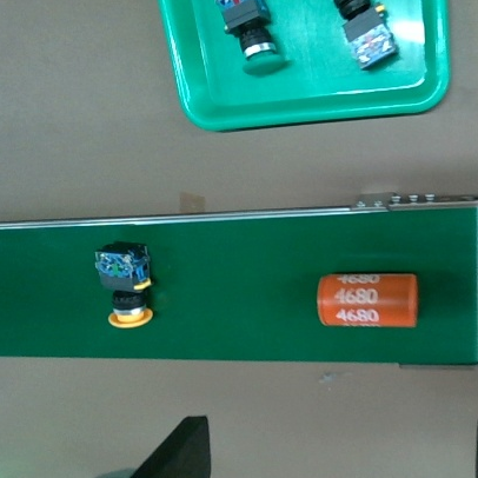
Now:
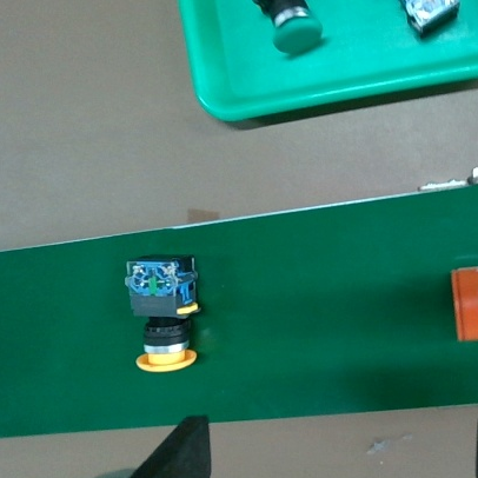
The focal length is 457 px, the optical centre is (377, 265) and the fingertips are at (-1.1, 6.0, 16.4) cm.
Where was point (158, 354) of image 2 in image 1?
[123, 315]
